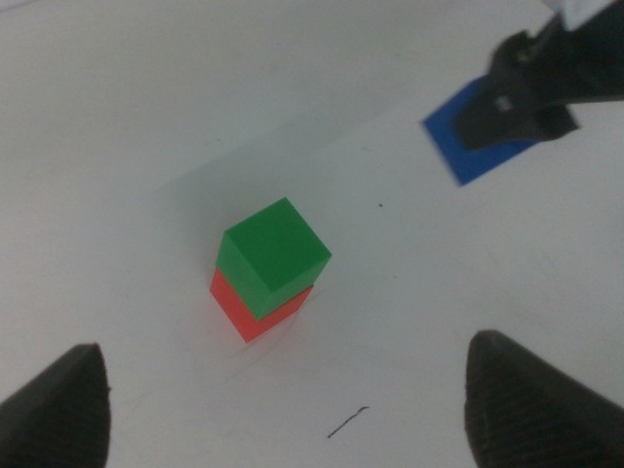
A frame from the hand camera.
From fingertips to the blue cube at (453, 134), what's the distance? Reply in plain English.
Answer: roughly 23.3 cm
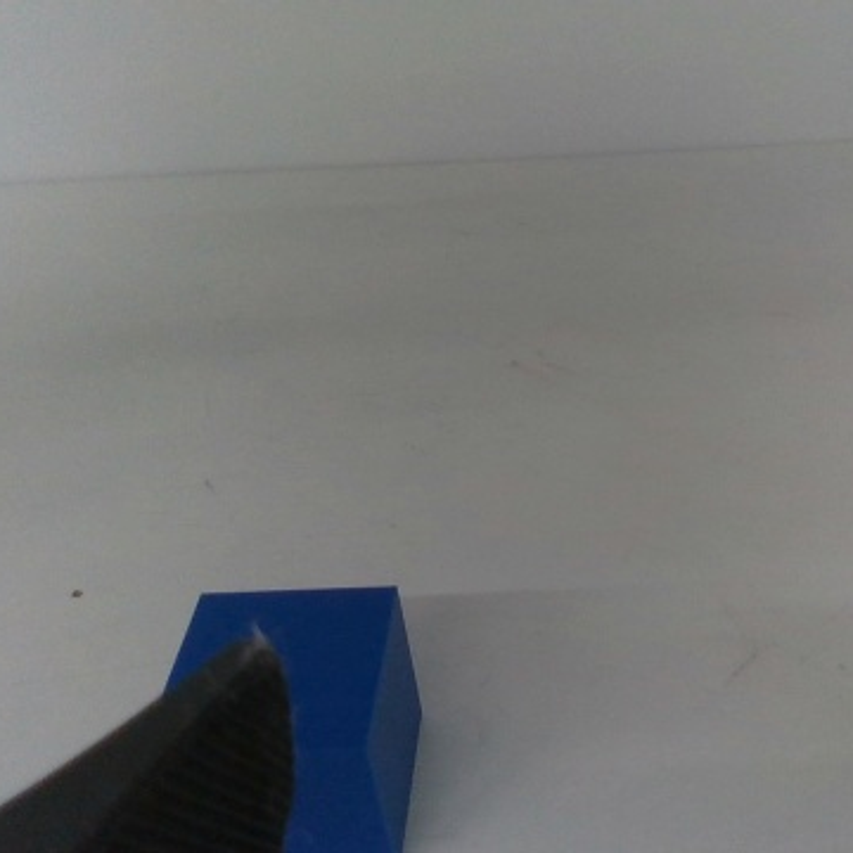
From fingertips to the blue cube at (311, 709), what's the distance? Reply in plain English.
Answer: roughly 15.0 cm
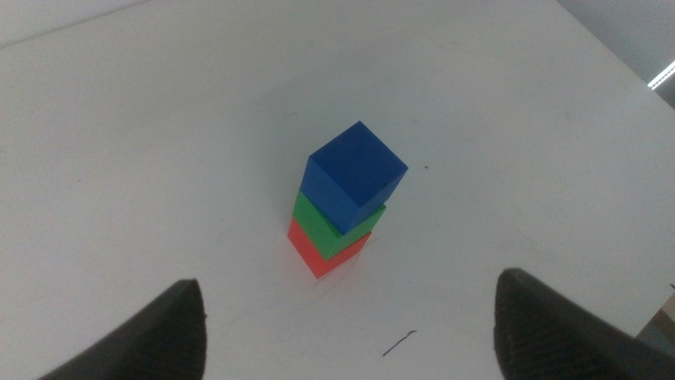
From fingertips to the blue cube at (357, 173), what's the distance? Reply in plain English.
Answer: roughly 20.6 cm
